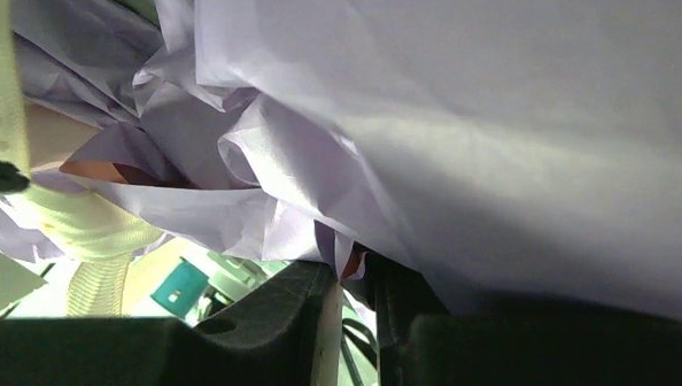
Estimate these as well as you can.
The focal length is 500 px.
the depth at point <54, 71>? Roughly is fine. about 13 cm
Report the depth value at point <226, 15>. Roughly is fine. about 8 cm
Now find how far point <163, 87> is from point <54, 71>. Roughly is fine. about 3 cm
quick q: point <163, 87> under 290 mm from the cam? yes
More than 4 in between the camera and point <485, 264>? no
